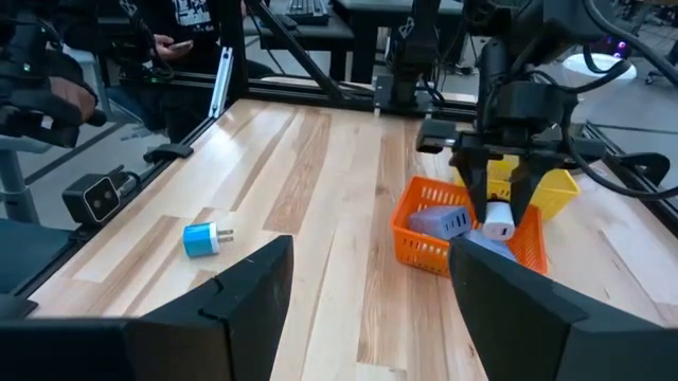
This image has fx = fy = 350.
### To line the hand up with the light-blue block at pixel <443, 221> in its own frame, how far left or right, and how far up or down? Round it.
4 inches to the right and 4 inches down.

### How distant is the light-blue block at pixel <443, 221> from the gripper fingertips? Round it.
Roughly 11 inches.

